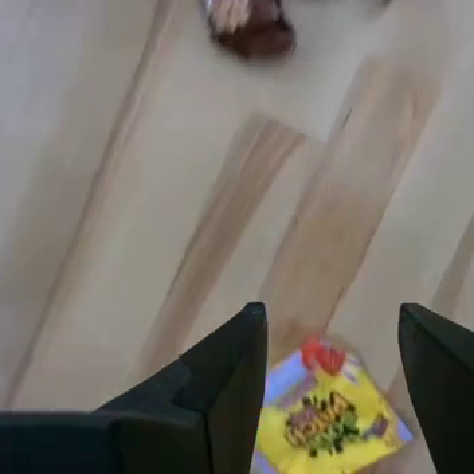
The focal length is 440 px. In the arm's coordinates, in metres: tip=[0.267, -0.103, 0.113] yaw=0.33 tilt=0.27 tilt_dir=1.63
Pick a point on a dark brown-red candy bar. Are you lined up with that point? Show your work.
Dark brown-red candy bar: pixel (251, 28)
Where the gripper would land: (298, 261)
Error right in the image ≈ -0.023 m
Error up in the image ≈ 0.109 m
Image right, in the arm's axes = (cos(yaw), sin(yaw)) = (cos(0.33), sin(0.33)) = (0.946, 0.324)
Image up, in the arm's axes = (-sin(yaw), cos(yaw)) = (-0.324, 0.946)
Move = error right × image right + error up × image up = -0.023 × (0.946, 0.324) + 0.109 × (-0.324, 0.946) = (-0.057, 0.096) m
Target = tip + move = (0.267, -0.103) + (-0.057, 0.096) = (0.210, -0.007) m
Distance to move = √((-0.057)² + 0.096²) = 0.112 m
Lined up (within 0.02 m)? 0.112 ≥ 0.02, so no
